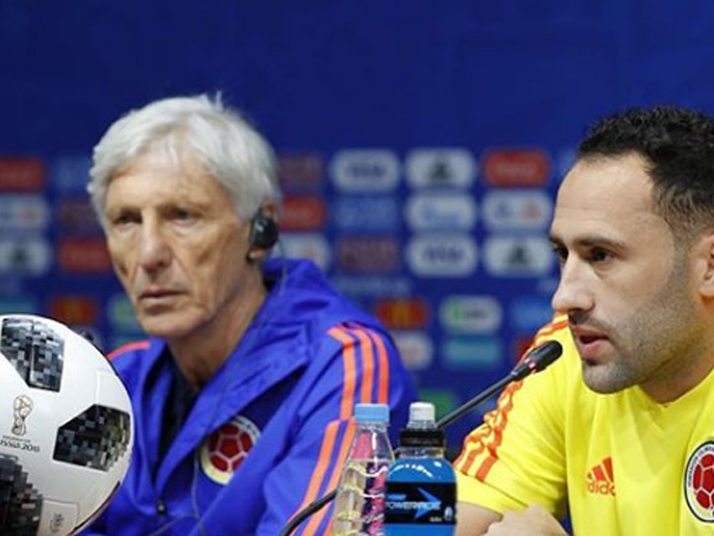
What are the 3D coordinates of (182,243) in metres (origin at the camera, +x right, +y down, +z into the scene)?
(-0.28, -0.04, 5.68)

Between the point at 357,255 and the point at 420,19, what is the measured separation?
52 centimetres

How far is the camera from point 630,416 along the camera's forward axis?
4.49m

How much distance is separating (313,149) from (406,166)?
0.77ft

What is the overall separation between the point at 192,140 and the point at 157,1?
1.77 m

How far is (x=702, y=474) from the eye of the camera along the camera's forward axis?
4.29m

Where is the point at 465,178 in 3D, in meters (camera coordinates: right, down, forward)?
(0.22, -0.18, 7.00)

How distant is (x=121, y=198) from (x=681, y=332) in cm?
158

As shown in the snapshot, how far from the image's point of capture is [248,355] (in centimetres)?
563

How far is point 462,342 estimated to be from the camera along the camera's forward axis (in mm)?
7093

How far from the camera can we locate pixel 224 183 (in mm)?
5705

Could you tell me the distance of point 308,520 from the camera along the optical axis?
4.91 m

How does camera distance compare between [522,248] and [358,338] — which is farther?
[522,248]

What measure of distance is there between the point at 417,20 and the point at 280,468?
2.03 metres

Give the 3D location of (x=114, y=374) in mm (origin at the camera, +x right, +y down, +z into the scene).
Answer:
(-268, 117, 3902)

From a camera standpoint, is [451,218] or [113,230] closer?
[113,230]

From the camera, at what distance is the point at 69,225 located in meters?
7.66

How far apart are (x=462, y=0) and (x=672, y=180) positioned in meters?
2.76

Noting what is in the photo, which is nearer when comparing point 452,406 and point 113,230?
point 113,230

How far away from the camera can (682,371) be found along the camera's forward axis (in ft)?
14.4

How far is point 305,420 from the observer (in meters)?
5.30
